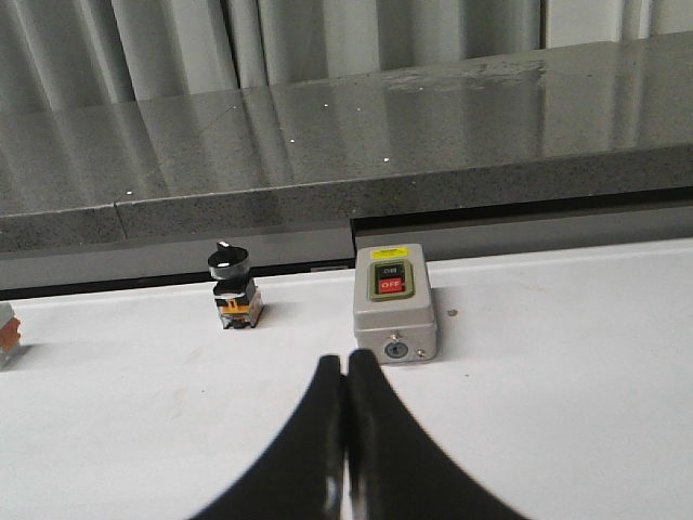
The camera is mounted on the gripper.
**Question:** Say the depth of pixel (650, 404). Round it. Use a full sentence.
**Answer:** Pixel (650, 404) sits 13 inches from the camera.

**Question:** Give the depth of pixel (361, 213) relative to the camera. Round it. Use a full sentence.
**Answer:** From the viewpoint of this photo, pixel (361, 213) is 19 inches away.

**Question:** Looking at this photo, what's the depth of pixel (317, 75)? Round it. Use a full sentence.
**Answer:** Relative to the camera, pixel (317, 75) sits at a depth of 41 inches.

